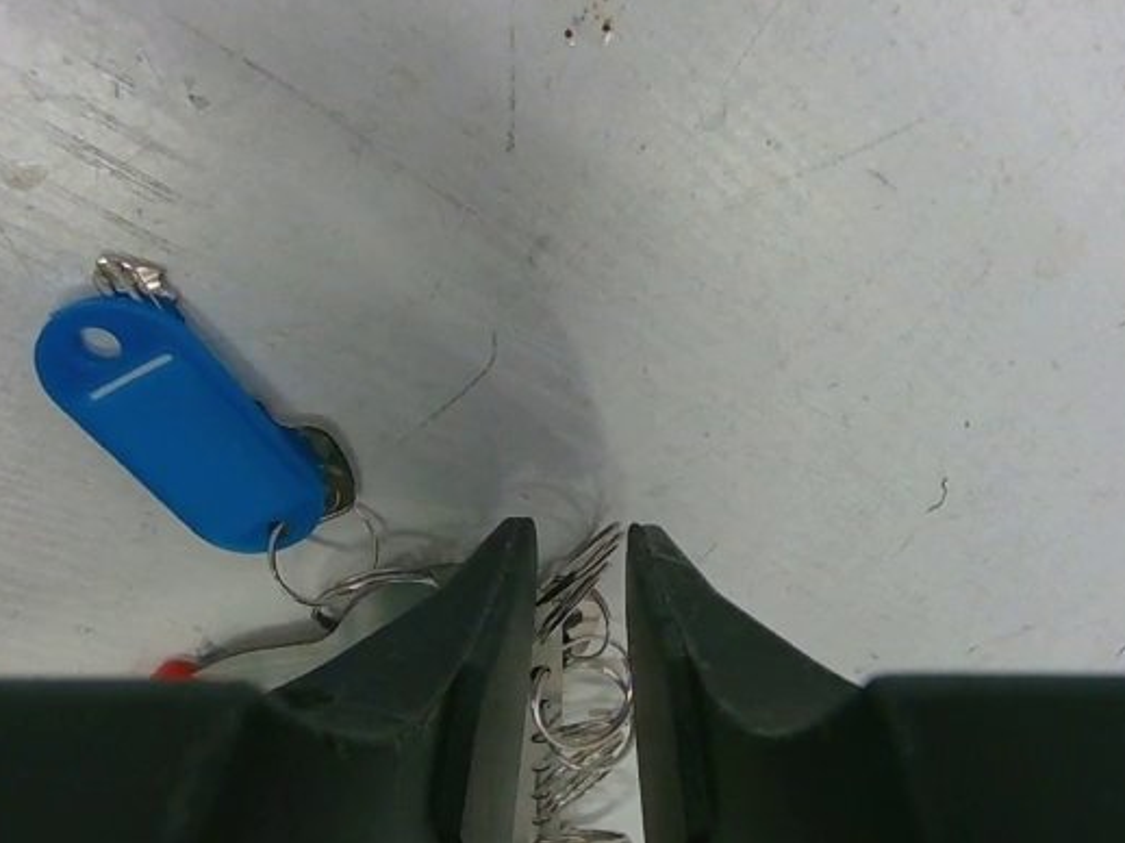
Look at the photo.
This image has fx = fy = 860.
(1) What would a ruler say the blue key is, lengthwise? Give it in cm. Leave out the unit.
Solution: 4.9
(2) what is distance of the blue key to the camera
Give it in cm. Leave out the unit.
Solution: 12.3
